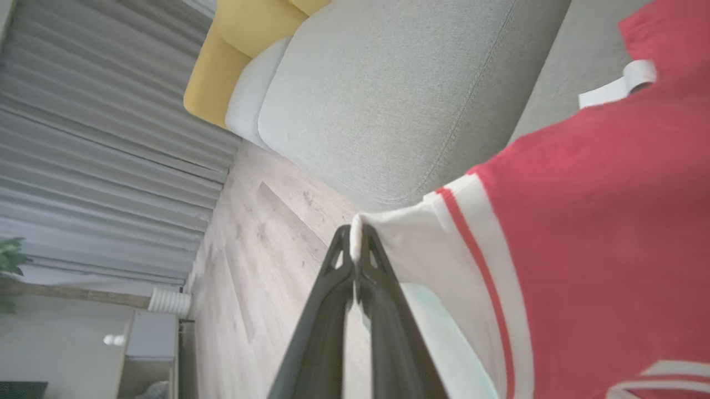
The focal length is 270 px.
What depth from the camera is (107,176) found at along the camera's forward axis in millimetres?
2590

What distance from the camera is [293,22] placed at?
4.140ft

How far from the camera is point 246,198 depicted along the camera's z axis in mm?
2250

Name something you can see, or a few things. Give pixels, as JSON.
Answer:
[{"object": "white sleeve", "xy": [405, 244]}]

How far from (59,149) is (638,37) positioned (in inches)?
144.31

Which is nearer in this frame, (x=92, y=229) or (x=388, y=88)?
(x=388, y=88)

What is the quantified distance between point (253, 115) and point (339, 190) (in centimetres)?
101.6

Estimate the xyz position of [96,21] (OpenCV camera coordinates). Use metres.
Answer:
(-2.258, -1.663, 2.212)

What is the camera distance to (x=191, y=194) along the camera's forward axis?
3.000 m

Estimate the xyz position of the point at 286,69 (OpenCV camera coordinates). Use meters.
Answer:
(-0.259, -0.542, 1.025)

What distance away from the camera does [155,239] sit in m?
2.962

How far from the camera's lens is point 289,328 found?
1.151 meters

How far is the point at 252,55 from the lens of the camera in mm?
2031

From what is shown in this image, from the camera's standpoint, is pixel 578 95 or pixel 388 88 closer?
pixel 578 95

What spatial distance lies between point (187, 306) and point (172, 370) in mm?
819

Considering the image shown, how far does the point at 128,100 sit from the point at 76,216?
1261mm

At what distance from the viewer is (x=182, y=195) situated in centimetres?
296.6

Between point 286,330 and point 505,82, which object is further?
point 286,330
